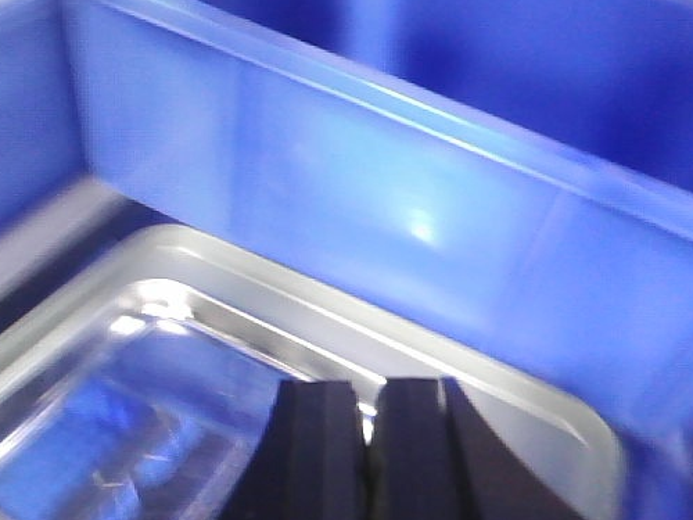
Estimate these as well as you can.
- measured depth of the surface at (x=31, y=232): 45cm.
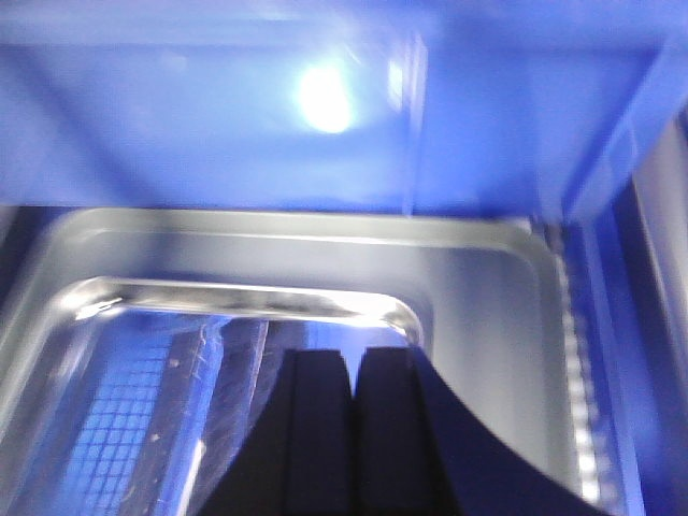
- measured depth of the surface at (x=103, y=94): 26cm.
